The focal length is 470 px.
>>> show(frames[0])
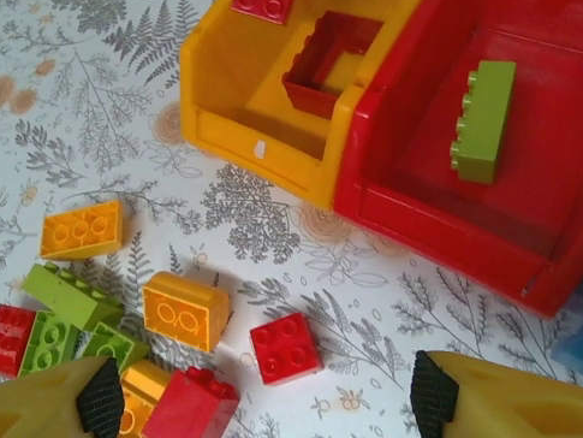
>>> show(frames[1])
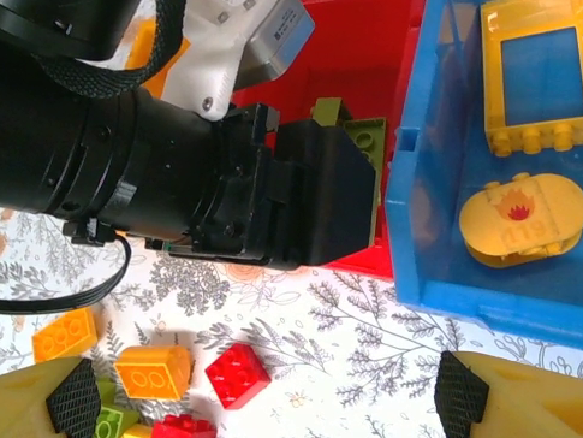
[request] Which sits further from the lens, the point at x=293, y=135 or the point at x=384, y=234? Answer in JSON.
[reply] {"result": "point at x=384, y=234"}
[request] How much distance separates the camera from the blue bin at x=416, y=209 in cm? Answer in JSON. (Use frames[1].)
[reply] {"result_cm": 22.2}
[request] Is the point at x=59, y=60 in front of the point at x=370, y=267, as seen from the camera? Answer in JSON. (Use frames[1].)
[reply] {"result": true}
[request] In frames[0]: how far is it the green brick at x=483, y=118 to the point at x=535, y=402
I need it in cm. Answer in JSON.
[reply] {"result_cm": 21.8}
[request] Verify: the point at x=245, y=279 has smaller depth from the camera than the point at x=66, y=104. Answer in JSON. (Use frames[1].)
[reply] {"result": false}
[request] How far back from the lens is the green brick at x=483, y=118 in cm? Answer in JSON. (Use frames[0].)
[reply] {"result_cm": 26.3}
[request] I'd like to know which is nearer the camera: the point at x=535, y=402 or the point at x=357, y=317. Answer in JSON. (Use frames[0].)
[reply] {"result": "point at x=535, y=402"}
